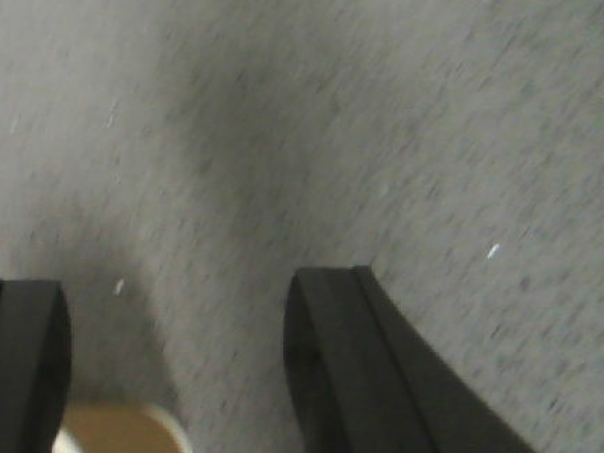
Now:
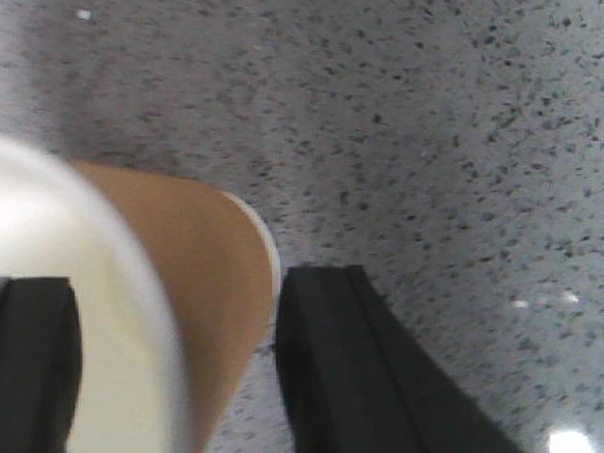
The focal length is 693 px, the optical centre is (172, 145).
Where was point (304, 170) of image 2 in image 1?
[195, 393]
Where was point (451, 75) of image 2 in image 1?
[267, 327]
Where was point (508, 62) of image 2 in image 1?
hidden
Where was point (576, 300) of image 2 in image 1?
out of view
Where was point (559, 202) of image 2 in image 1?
hidden
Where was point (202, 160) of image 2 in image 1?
[136, 392]
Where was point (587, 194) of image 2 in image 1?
hidden
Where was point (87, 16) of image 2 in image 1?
hidden
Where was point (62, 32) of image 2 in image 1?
hidden
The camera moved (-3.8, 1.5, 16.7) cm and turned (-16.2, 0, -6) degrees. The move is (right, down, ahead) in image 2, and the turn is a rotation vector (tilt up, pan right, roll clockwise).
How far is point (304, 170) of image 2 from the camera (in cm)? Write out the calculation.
Same point in image 1: (195, 393)
Lens distortion: small
Corrected for the turn = (195, 393) rotated by (16.2, 0, 6) degrees = (179, 189)
Parallax in x = 179 - 304 = -125 px
Pixels from centre = 179 - 172 = 7 px
Depth = (focal length × move right - pixels from centre × move ahead) / parallax = (693 × (-3.8) - 7 × 16.7) / (-125) = (-2633.4 - 116.9) / (-125) = -2750.3 / (-125) = 22.0 cm
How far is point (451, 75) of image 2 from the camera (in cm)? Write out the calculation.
Same point in image 1: (267, 327)
Lens distortion: small
Corrected for the turn = (267, 327) rotated by (16.2, 0, 6) degrees = (255, 136)
Parallax in x = 255 - 451 = -196 px
Pixels from centre = 255 - 172 = 83 px
Depth = (focal length × move right - pixels from centre × move ahead) / parallax = (693 × (-3.8) - 83 × 16.7) / (-196) = (-2633.4 - 1386.1) / (-196) = -4019.5 / (-196) = 20.5 cm
